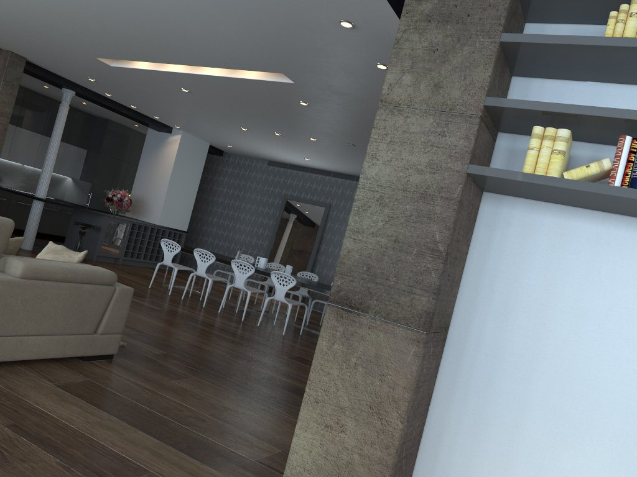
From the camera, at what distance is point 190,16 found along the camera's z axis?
4.96 m

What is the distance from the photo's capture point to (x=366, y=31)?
4324mm

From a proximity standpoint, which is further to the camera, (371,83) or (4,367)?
(371,83)

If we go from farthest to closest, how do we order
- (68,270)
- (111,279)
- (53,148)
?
(53,148)
(111,279)
(68,270)

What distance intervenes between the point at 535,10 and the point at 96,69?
6.98 metres

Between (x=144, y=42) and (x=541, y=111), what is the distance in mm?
4986

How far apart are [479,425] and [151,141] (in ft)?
35.3

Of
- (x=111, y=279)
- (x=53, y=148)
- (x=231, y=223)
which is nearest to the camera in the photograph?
(x=111, y=279)

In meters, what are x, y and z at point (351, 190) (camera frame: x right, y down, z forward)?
(0.71, -1.01, 11.71)

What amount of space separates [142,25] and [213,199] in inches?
312

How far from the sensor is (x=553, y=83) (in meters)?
2.74

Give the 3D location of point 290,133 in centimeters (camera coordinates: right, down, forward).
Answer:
(-46, -173, 903)

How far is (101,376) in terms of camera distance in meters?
3.90

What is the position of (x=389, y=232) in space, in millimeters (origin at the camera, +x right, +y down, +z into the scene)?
(335, -28, 2593)

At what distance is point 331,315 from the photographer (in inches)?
105

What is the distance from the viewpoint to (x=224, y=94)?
7.52 meters

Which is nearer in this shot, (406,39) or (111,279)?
(406,39)

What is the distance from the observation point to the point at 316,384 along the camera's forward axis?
2657 mm

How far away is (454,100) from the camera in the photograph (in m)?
2.54

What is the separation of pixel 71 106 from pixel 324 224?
6.23m

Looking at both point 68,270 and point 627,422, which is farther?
point 68,270

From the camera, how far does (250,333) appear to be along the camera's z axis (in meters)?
7.08

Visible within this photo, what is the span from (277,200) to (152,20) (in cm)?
733
